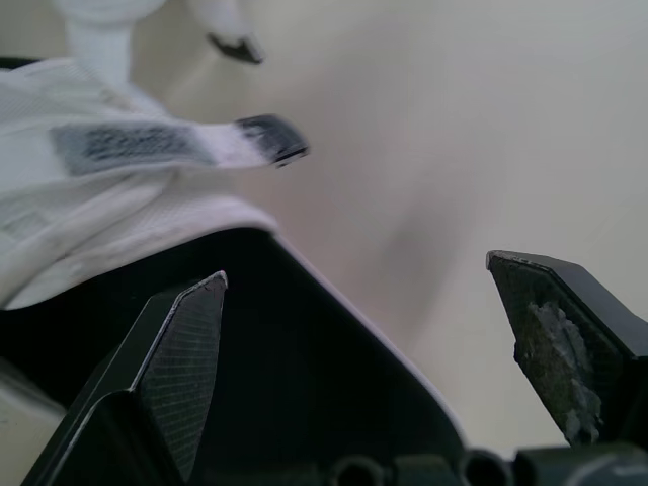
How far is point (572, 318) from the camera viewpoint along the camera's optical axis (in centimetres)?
6.8

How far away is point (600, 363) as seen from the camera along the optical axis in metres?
0.063

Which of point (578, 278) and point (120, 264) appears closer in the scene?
point (578, 278)

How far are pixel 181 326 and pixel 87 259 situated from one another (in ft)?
0.164

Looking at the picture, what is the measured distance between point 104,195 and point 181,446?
0.239 ft

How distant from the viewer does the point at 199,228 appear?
0.122 meters

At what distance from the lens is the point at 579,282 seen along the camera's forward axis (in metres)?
0.073

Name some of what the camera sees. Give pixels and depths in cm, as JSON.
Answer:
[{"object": "grey-patched strap", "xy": [126, 145], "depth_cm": 11.5}]

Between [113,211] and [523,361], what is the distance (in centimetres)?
11.1

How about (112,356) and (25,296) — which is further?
(25,296)

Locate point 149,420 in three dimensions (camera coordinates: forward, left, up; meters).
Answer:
(0.063, 0.028, -0.027)

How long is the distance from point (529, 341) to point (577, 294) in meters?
0.019

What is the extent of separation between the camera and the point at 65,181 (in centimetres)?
10.5

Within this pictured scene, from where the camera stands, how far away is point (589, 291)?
0.233 ft

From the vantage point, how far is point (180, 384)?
7.3cm

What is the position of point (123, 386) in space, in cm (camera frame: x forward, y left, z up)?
(5.9, 3.1, -2.1)

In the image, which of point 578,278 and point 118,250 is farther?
point 118,250

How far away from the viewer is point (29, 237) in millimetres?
97
